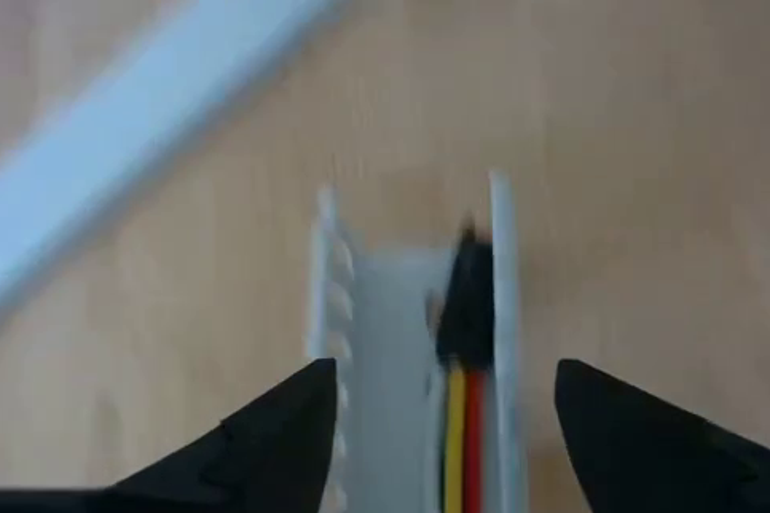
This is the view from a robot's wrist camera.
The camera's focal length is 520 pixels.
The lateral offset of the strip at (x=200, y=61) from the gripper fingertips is 9.8 centimetres left.
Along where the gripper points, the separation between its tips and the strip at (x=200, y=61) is 13.9 centimetres.
